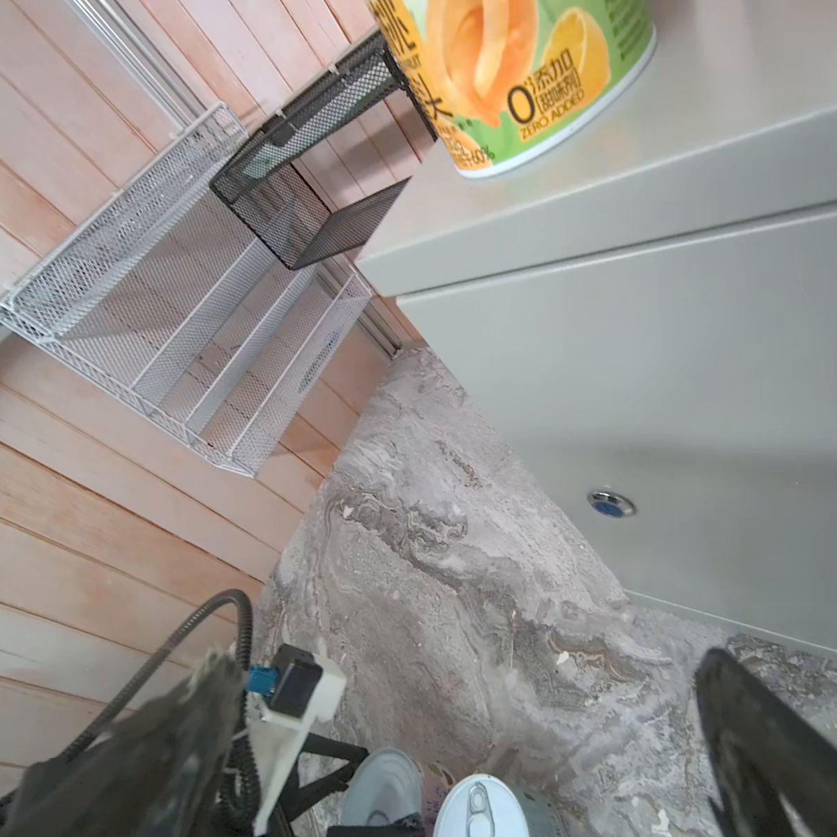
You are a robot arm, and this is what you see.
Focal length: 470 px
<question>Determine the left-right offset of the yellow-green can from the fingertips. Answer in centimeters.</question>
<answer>right: 1.7 cm</answer>
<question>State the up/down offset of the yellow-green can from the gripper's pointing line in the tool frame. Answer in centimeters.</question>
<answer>up: 10.8 cm</answer>
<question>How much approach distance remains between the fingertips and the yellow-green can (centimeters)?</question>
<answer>9.1 cm</answer>
